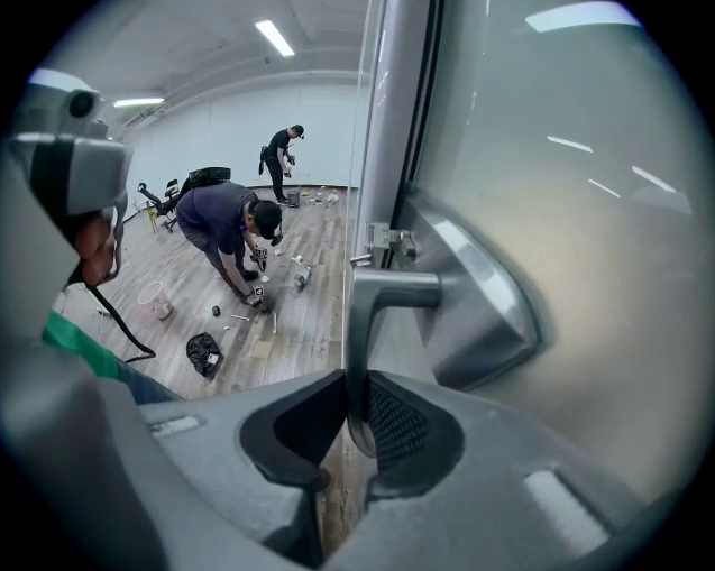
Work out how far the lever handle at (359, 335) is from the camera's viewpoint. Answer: Roughly 85 mm
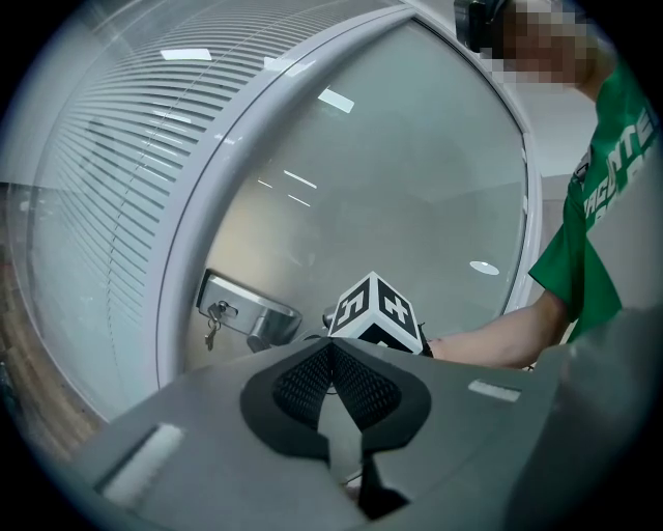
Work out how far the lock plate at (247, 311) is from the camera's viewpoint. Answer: Roughly 221 mm
